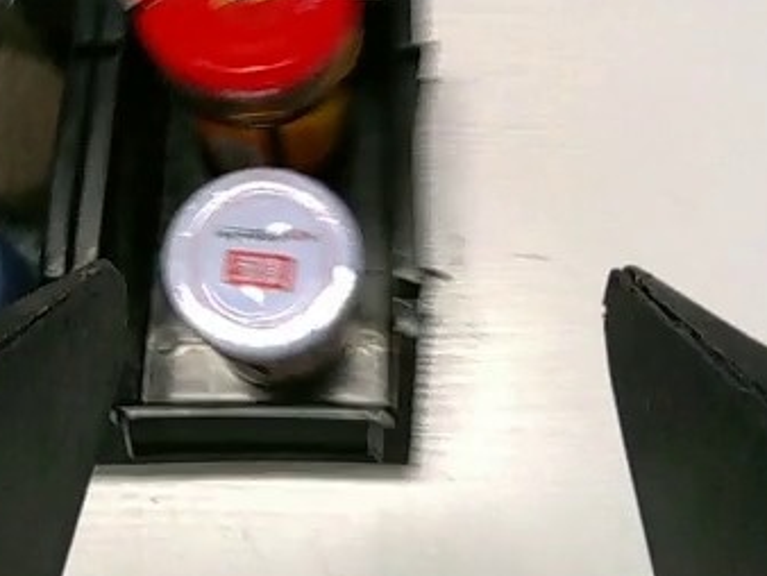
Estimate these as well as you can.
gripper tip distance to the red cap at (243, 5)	13.4 centimeters.
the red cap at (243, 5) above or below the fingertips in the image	Above.
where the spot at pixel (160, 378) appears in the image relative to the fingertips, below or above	Below.
